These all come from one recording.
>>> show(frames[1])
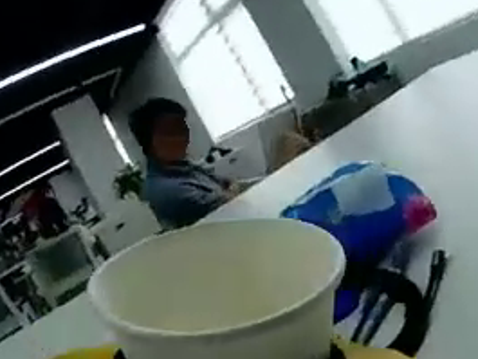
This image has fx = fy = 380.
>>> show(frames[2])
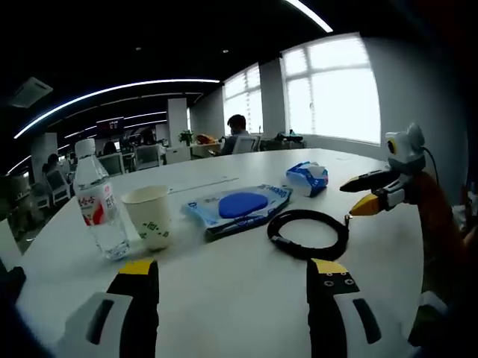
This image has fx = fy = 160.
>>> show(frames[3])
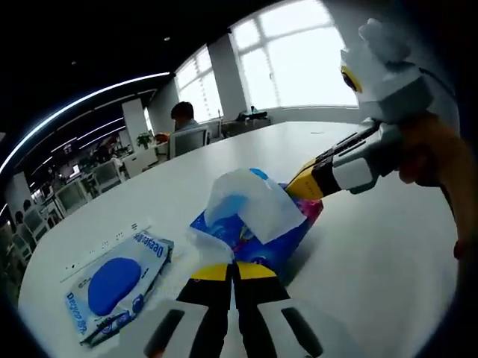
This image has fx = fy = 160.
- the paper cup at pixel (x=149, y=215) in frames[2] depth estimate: 18 centimeters
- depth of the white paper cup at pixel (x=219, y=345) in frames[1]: 8 centimeters
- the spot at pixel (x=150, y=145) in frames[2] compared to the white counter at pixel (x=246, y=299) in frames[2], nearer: the white counter at pixel (x=246, y=299) in frames[2]
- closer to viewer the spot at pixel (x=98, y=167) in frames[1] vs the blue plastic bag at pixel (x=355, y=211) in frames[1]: the blue plastic bag at pixel (x=355, y=211) in frames[1]
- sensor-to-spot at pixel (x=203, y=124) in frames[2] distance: 578 centimeters
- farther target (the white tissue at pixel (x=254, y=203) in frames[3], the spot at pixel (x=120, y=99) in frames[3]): the spot at pixel (x=120, y=99) in frames[3]
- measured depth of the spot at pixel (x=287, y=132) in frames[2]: 282 centimeters
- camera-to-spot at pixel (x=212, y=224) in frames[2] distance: 24 centimeters
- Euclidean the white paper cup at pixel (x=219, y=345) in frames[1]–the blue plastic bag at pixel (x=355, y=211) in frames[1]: 29 centimeters
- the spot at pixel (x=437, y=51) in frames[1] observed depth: 223 centimeters
